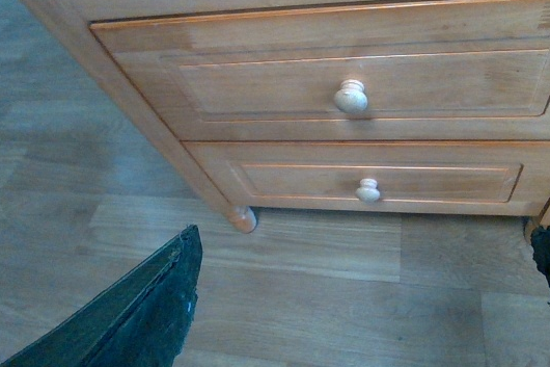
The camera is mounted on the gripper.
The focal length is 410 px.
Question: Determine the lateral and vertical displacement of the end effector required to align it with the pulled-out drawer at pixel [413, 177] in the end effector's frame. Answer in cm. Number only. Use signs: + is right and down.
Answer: 7.7, 17.4

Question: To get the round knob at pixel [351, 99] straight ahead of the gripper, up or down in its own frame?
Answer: down

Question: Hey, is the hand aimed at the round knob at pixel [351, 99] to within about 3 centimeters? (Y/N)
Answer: N.

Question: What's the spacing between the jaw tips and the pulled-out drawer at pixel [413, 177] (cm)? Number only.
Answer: 33.5

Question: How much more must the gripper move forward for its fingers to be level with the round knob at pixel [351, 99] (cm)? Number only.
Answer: 20.4

